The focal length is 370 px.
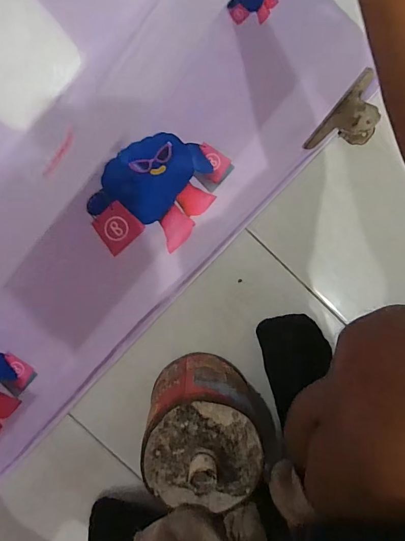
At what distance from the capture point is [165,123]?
56.0cm

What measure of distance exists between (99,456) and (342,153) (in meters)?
0.59

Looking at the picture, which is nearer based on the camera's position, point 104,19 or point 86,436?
point 104,19

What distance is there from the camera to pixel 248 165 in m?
0.55

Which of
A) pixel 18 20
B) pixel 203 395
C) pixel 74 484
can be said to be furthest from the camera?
pixel 74 484

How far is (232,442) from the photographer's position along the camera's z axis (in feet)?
1.42

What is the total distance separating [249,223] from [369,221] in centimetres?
18.1

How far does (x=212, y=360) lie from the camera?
21.81 inches

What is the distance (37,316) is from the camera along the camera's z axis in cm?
57.1

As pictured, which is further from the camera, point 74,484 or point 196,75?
point 74,484

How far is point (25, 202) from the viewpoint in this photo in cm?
56.1

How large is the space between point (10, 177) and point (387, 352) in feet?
1.80

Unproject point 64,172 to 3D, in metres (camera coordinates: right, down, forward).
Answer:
(-0.205, -0.144, 0.555)

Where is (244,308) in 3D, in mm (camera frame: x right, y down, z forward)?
(64, 58, 569)

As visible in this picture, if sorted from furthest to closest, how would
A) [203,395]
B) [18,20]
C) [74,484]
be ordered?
[74,484] > [18,20] > [203,395]

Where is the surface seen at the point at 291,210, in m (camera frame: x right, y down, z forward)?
(0.132, -0.090, 0.558)

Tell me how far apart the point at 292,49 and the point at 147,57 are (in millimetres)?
208

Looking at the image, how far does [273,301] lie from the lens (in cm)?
56.5

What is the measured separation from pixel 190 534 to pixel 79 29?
2.148 ft

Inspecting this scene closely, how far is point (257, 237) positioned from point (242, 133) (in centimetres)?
15.3

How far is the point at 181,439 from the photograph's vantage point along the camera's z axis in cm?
43.1

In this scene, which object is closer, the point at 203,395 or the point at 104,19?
the point at 203,395

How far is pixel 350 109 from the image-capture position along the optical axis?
20.69 inches
